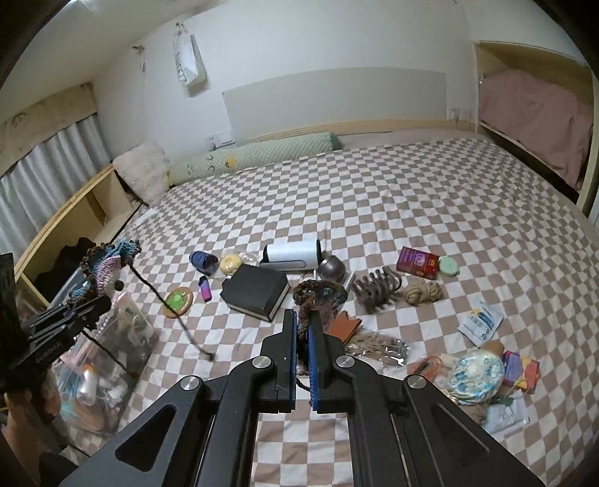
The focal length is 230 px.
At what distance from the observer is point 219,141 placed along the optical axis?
1098mm

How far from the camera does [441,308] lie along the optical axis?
1.252 ft

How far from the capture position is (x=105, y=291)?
0.573 ft

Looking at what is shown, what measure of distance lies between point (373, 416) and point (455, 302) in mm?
439

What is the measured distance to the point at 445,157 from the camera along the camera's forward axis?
0.781 meters

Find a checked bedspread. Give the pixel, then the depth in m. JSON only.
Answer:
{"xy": [412, 194], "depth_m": 0.652}

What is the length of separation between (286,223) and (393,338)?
0.441 meters

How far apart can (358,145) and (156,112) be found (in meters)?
1.137

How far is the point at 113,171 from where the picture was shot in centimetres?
81.3

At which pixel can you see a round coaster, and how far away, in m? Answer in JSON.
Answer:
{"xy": [179, 301], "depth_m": 0.535}

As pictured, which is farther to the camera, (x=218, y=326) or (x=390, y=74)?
(x=390, y=74)

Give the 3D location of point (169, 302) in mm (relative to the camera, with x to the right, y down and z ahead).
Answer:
(-353, 119, 538)

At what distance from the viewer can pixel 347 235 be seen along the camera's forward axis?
58.6 cm

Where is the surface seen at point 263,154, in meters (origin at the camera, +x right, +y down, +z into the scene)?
(-0.184, -0.497, 1.027)

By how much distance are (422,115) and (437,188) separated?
648mm

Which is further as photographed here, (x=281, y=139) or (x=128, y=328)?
(x=281, y=139)

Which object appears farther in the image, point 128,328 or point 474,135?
point 474,135

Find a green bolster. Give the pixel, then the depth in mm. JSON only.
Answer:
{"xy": [254, 158], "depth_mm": 1035}

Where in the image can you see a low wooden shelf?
[71,213]

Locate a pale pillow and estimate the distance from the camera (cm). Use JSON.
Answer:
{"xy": [143, 170], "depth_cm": 91.7}

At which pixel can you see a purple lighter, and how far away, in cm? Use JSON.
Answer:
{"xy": [205, 290], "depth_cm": 54.0}

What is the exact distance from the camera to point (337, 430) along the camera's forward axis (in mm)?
272

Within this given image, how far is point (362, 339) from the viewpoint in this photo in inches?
15.00
